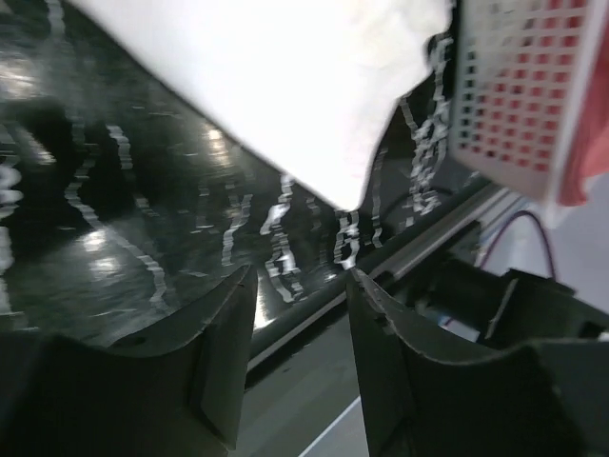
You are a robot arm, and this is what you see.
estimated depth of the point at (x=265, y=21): 6.9 in.
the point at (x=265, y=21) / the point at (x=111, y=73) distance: 2.9 in.
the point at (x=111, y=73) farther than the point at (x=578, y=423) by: 4.5 in.
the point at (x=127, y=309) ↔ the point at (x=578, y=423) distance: 7.5 in.
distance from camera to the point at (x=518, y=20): 9.7 in.
